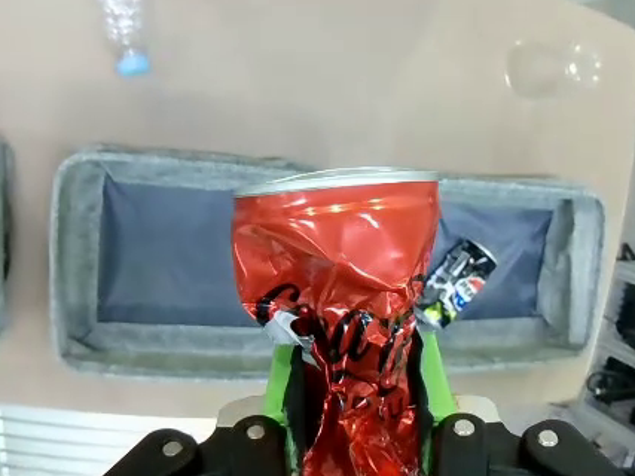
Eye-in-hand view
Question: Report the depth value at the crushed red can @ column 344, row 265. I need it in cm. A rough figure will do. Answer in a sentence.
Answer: I'd say 12 centimeters.

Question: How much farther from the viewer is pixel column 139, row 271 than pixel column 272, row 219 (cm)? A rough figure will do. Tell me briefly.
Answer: 45 centimeters farther.

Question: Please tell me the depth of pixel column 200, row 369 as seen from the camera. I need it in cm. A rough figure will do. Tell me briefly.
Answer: 56 centimeters or so.

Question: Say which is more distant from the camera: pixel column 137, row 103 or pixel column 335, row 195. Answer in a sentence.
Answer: That would be pixel column 137, row 103.

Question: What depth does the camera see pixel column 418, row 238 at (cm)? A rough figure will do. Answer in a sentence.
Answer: I'd estimate 12 centimeters.

